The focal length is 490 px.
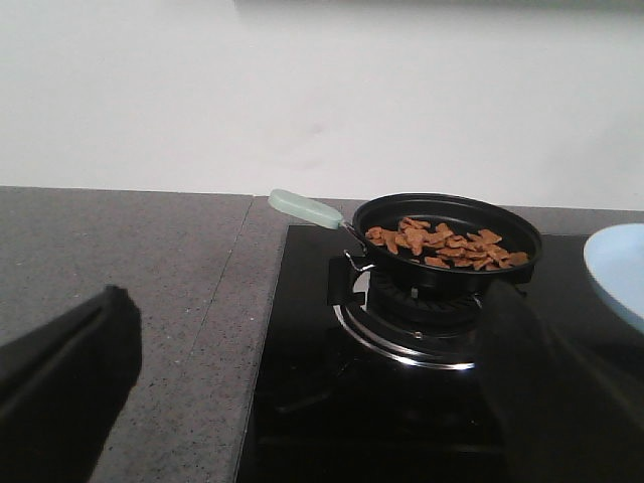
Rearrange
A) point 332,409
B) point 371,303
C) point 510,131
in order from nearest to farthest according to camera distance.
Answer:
point 332,409 → point 371,303 → point 510,131

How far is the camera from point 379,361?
0.41 metres

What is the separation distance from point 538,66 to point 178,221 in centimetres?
50.5

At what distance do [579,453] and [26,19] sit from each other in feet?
2.42

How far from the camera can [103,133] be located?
0.69 meters

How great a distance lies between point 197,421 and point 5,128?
550mm

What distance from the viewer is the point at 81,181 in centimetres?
72.1

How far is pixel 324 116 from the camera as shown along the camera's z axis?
2.203 ft

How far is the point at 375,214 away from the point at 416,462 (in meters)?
0.23

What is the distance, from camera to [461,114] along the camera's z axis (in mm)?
669

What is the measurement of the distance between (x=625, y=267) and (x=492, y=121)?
31.6 centimetres

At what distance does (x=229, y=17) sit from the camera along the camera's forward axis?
0.62m

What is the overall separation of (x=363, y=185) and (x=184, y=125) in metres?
0.27

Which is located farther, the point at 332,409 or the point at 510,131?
the point at 510,131

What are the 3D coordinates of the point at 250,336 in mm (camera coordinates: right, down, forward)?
(-64, 104, 436)

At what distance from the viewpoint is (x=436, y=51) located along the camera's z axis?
63.3 centimetres

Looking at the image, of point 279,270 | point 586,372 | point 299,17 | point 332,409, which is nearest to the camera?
point 586,372

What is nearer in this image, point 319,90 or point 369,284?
point 369,284

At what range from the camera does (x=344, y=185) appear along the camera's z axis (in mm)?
719

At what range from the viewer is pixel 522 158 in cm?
69.6

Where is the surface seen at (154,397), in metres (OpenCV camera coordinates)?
(-0.125, 0.133, 0.370)

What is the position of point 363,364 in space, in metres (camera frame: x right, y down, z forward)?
(0.033, 0.118, 0.402)
